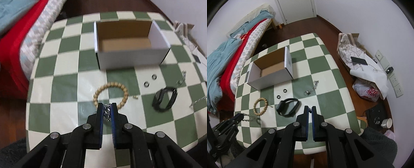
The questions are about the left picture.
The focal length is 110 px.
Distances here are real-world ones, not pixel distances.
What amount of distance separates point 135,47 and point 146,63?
68 millimetres

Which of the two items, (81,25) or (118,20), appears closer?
(118,20)

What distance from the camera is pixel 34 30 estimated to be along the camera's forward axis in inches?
14.40

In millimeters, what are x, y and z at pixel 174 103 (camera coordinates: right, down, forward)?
(174, 52, 214)

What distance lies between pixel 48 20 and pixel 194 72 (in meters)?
0.705

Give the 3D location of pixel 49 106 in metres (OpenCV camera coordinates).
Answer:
(-0.137, 0.057, 0.237)

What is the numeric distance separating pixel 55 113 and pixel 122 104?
0.527 ft

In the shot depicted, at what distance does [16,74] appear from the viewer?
0.333m

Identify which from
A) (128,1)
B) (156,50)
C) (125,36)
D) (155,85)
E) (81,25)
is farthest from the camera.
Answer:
(128,1)

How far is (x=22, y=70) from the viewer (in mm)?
328

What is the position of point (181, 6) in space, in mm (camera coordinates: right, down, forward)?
(803, -777, 617)

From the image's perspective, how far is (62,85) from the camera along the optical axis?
0.843 feet

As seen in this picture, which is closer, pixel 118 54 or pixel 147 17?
pixel 118 54

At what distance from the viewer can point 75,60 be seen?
0.940 feet

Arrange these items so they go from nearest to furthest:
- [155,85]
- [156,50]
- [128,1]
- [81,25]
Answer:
[156,50] < [155,85] < [81,25] < [128,1]

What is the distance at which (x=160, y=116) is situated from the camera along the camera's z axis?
20.8cm

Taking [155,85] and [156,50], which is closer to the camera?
[156,50]

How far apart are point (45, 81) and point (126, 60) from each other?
226 millimetres

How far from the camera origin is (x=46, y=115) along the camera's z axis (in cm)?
22.7

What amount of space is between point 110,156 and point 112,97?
132 mm

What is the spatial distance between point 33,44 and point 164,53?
468 millimetres

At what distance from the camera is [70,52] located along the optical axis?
301mm

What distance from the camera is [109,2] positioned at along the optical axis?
1259 millimetres
